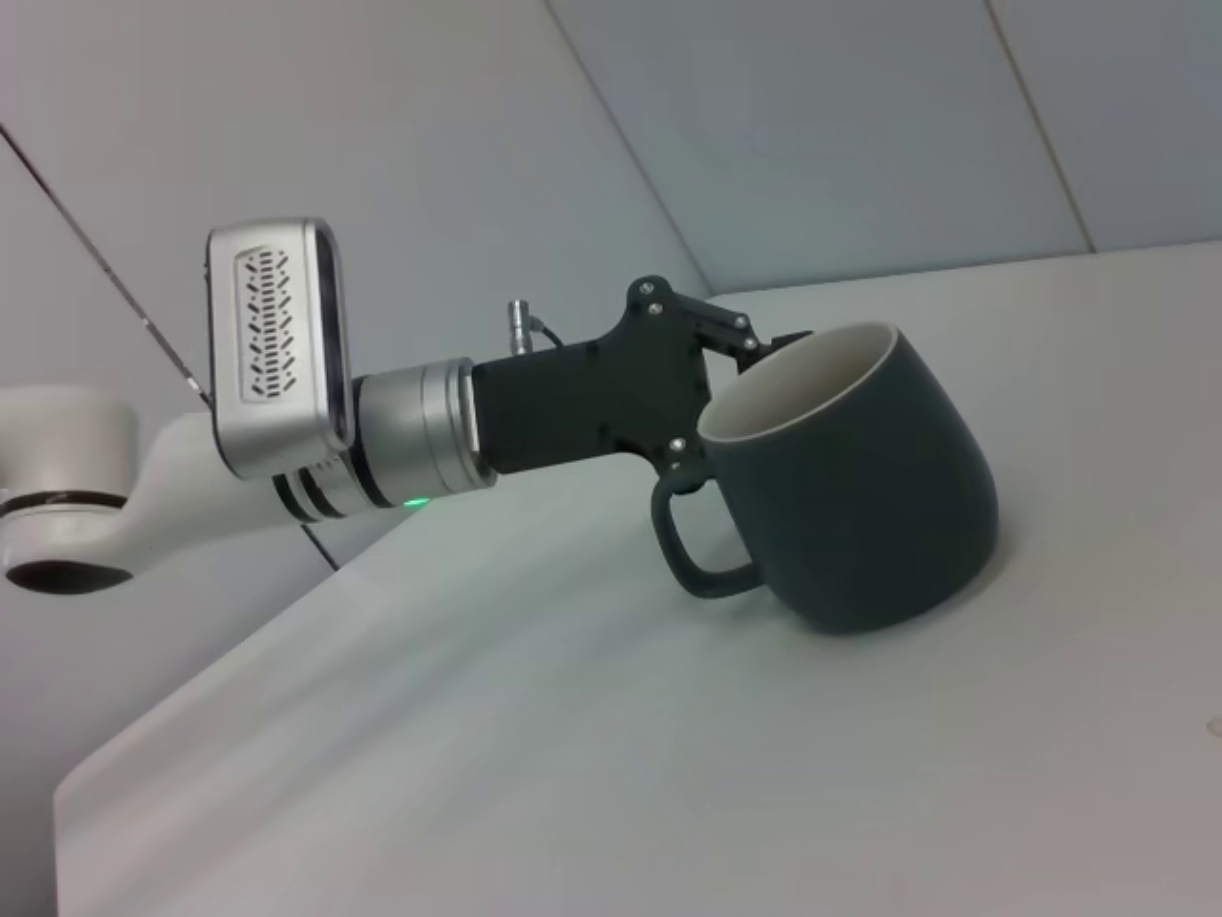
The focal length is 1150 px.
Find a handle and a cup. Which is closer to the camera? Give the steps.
Handle: pixel (707, 583), depth ~ 47.4 cm
Cup: pixel (854, 478), depth ~ 39.4 cm
Depths: 39.4 < 47.4
Closer: cup
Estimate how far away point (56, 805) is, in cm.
72.2
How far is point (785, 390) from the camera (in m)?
0.454
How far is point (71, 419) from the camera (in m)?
0.500
